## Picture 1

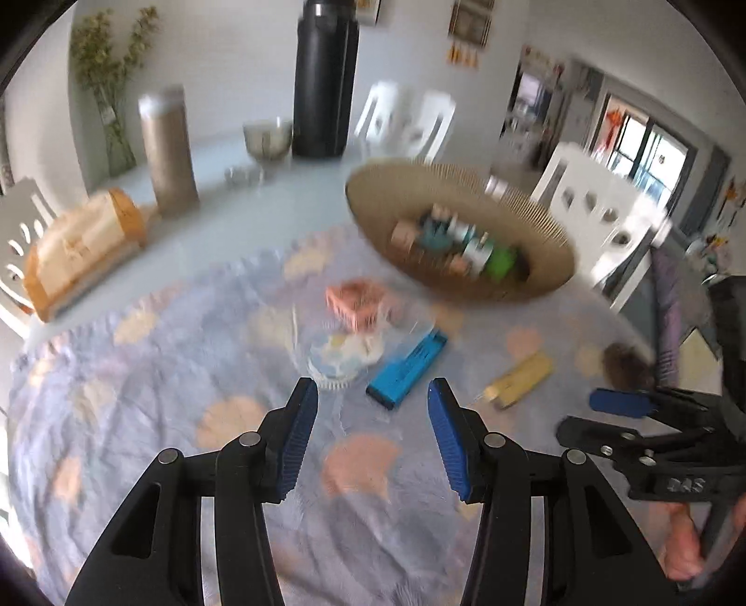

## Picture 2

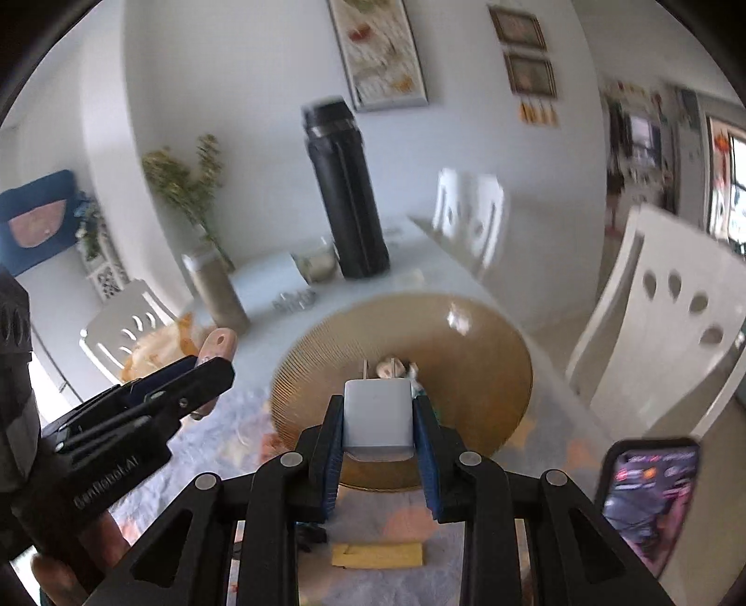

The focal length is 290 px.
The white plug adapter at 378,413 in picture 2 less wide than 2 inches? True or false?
True

